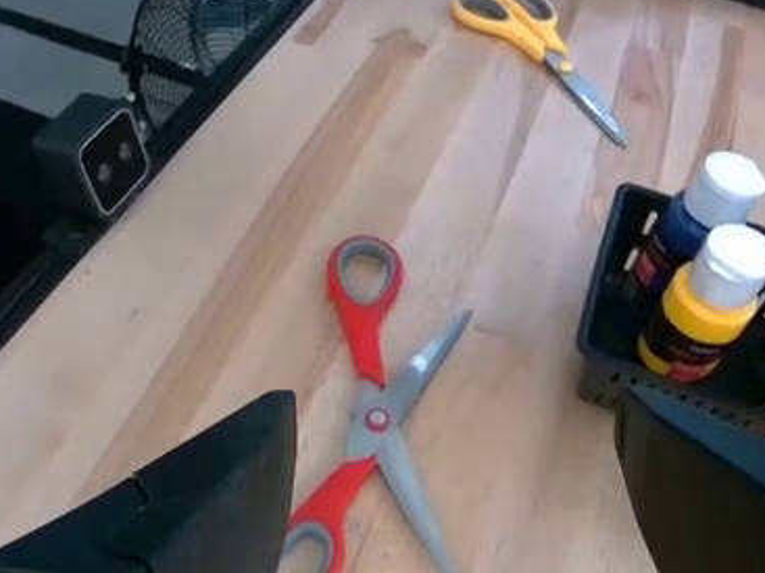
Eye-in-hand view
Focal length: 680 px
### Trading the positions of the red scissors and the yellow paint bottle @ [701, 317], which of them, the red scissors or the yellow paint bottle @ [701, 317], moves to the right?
the red scissors

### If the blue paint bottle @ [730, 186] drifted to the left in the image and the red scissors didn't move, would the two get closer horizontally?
yes

